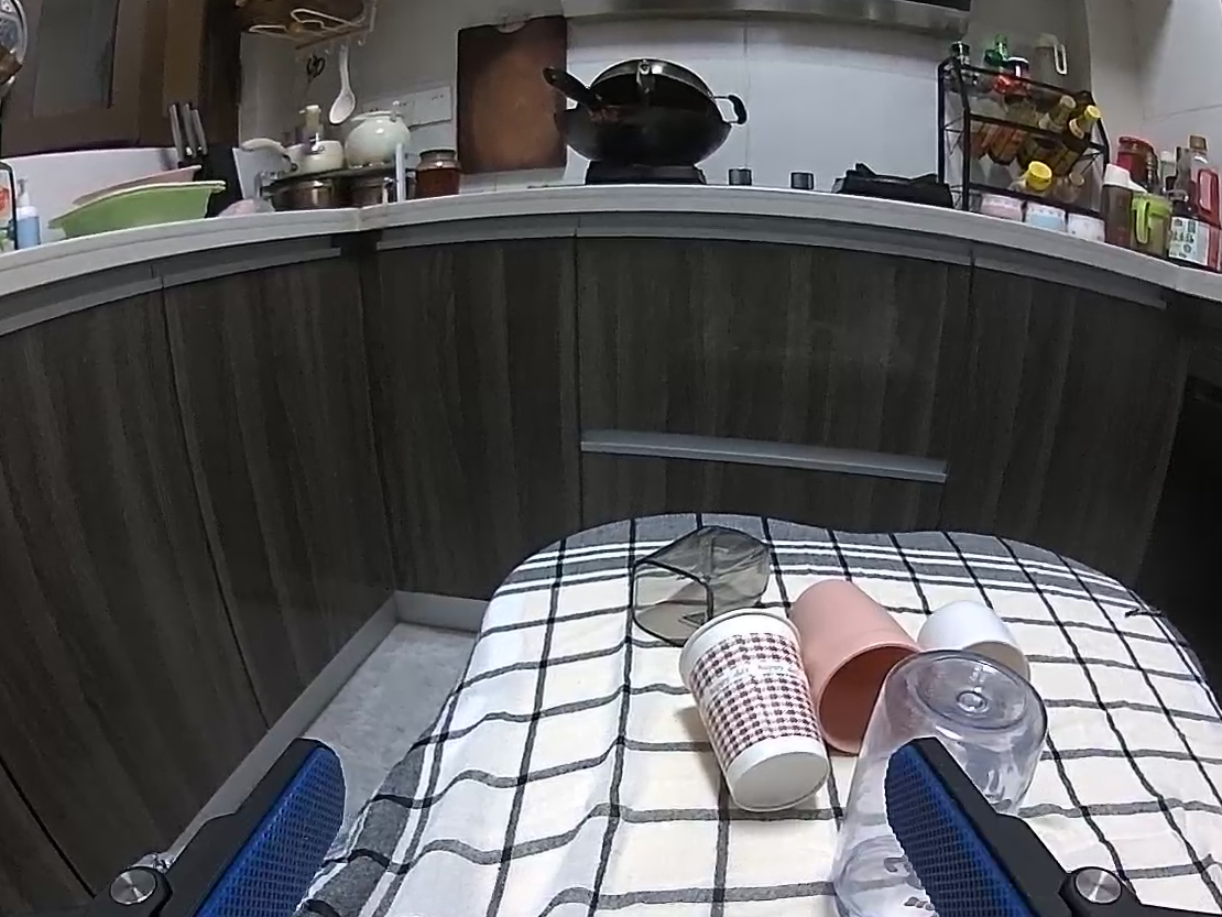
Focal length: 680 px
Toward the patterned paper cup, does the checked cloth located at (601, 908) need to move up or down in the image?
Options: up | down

up

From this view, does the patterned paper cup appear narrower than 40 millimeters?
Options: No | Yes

No

